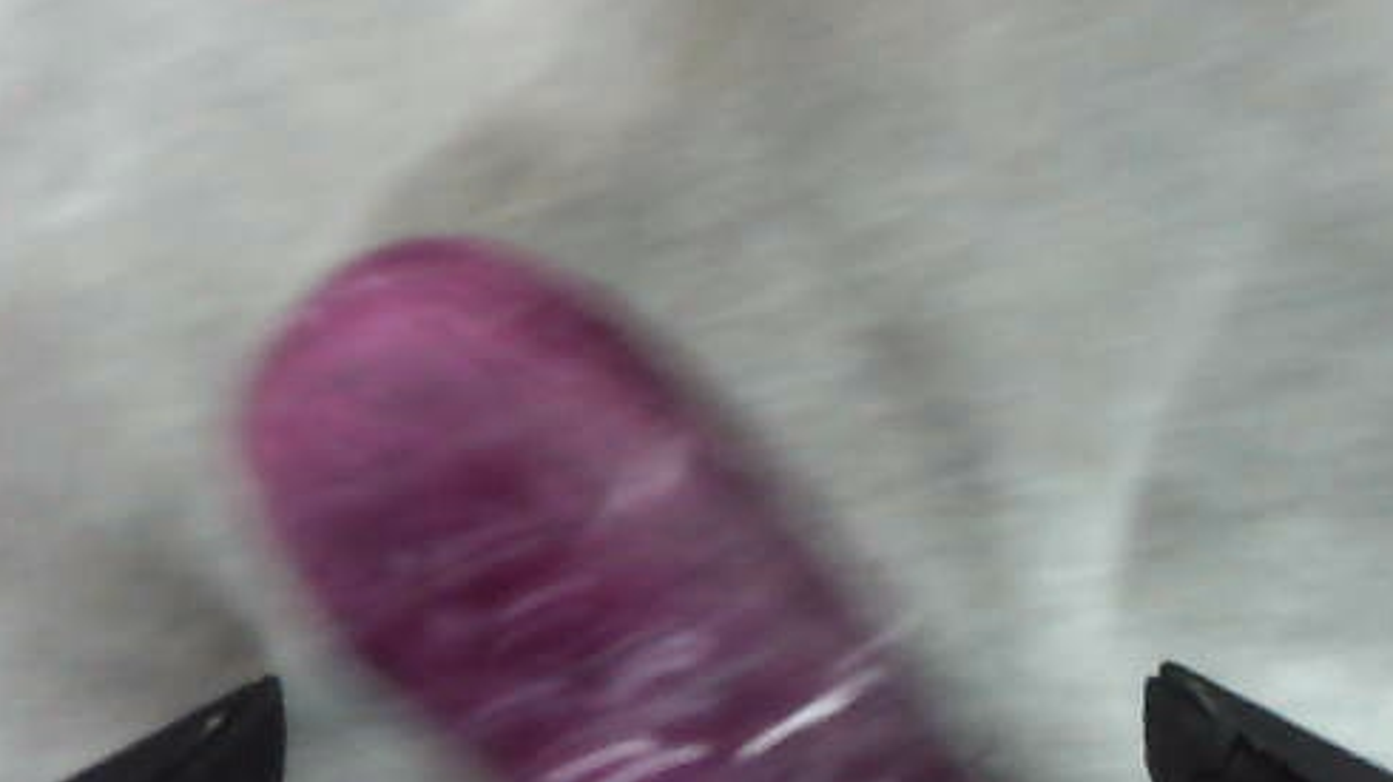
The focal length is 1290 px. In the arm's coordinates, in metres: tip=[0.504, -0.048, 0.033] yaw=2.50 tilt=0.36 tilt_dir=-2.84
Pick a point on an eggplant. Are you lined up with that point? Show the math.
Eggplant: pixel (669, 706)
Spot straight below the gripper: (717, 713)
Gap right in the image ~ -0.009 m
Gap up in the image ~ 0.007 m
Image right, in the arm's axes = (cos(yaw), sin(yaw)) = (cos(2.50), sin(2.50)) = (-0.801, 0.598)
Image up, in the arm's axes = (-sin(yaw), cos(yaw)) = (-0.598, -0.801)
Move = gap right * image right + gap up * image up = -0.009 * (-0.801, 0.598) + 0.007 * (-0.598, -0.801) = (0.003, -0.011) m
New position = tip + move = (0.504, -0.048) + (0.003, -0.011) = (0.507, -0.059) m
Length of the move = sqrt(0.003**2 + (-0.011)**2) = 0.011 m
Lined up (within 0.02 m)? 0.011 < 0.02, so yes
